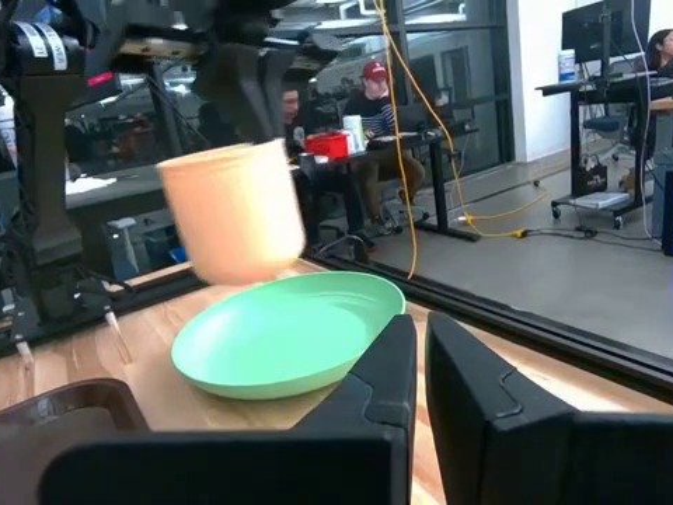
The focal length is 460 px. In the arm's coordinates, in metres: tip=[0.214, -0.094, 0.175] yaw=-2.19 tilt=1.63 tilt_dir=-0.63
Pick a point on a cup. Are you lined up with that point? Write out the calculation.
Cup: at (229, 187)
Going straight down, the gripper lands: below the picture
Gap right in the picture ≈ -0.102 m
Gap up in the picture ≈ 0.191 m
Picture right, in the arm's axes = (cos(yaw), sin(yaw)) = (cos(-2.19), sin(-2.19)) = (-0.580, -0.814)
Picture up, in the arm's axes = (-sin(yaw), cos(yaw)) = (0.814, -0.580)
Move = gap right * picture right + gap up * picture up = -0.102 * (-0.580, -0.814) + 0.191 * (0.814, -0.580) = (0.215, -0.028) m
Target = tip + move = (0.214, -0.094) + (0.215, -0.028) = (0.429, -0.122) m
Distance to move = sqrt(0.215^2 + (-0.028)^2) = 0.217 m
Lined up (within 0.02 m)? 0.217 >= 0.02, so no
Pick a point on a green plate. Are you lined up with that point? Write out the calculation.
Green plate: at (275, 342)
Going straight down, the gripper lands: below the picture
Gap right in the picture ≈ -0.159 m
Gap up in the picture ≈ 0.375 m
Picture right, in the arm's axes = (cos(yaw), sin(yaw)) = (cos(-2.19), sin(-2.19)) = (-0.580, -0.814)
Picture up, in the arm's axes = (-sin(yaw), cos(yaw)) = (0.814, -0.580)
Move = gap right * picture right + gap up * picture up = -0.159 * (-0.580, -0.814) + 0.375 * (0.814, -0.580) = (0.397, -0.088) m
Target = tip + move = (0.214, -0.094) + (0.397, -0.088) = (0.611, -0.182) m
Distance to move = sqrt(0.397^2 + (-0.088)^2) = 0.407 m
Lined up (within 0.02 m)? 0.407 >= 0.02, so no
